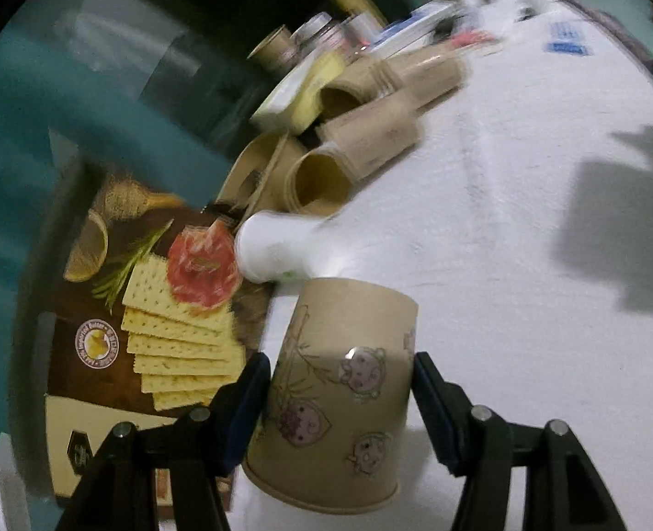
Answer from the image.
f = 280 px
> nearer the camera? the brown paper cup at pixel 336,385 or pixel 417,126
brown paper cup at pixel 336,385
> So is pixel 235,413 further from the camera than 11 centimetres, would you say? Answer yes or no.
No
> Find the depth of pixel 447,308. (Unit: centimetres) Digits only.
20.0
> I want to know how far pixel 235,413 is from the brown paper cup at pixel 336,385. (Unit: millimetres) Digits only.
34
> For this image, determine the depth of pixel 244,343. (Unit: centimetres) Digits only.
28.5
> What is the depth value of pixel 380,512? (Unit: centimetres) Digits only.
15.9
